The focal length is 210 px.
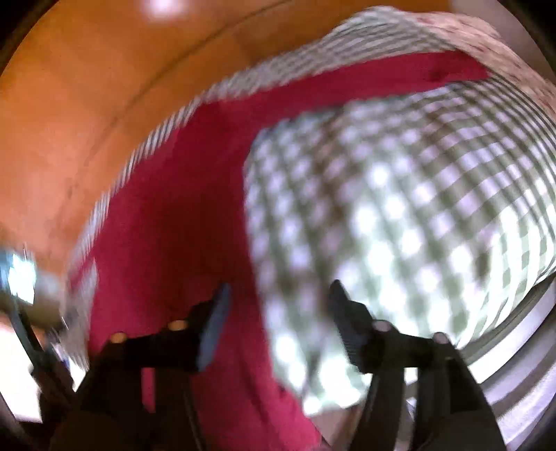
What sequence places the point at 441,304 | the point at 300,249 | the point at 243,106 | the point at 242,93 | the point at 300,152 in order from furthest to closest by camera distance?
the point at 242,93 > the point at 243,106 > the point at 300,152 > the point at 300,249 > the point at 441,304

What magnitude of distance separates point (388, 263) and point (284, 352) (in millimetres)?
99

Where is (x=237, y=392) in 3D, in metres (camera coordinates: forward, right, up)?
(0.146, -0.034, -0.138)

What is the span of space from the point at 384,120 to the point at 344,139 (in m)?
0.056

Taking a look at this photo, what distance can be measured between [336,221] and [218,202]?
0.449ft

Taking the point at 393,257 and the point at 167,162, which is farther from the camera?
the point at 167,162

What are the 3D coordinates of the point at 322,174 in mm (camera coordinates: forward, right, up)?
(189, 42, 54)

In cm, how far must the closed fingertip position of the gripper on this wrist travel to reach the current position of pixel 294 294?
3.2

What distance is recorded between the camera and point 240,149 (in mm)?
259

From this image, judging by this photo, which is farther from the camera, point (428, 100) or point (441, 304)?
point (428, 100)

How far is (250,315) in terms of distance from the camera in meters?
0.168

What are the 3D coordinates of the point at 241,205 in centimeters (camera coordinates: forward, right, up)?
(22.1, -3.6, 2.8)

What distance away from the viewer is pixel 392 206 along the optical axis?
14.6 centimetres

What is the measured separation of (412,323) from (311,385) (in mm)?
82

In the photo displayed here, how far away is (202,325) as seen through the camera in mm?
79

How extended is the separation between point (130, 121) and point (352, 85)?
589 mm

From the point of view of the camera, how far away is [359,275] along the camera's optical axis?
0.455 feet

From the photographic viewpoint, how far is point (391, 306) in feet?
0.402

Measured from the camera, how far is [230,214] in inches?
8.73

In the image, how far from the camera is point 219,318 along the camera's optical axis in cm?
9.6

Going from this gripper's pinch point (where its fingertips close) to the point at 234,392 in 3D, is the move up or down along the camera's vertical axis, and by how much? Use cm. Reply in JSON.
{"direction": "down", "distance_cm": 10.3}

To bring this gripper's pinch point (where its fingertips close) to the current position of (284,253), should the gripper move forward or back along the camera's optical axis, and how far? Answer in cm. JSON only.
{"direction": "forward", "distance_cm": 4.6}

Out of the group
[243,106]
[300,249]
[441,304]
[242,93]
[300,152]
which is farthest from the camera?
[242,93]

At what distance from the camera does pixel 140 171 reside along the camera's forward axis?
373mm

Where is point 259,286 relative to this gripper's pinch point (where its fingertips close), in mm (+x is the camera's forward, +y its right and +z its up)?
(45, -15, -8)

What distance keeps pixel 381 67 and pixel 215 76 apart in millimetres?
412
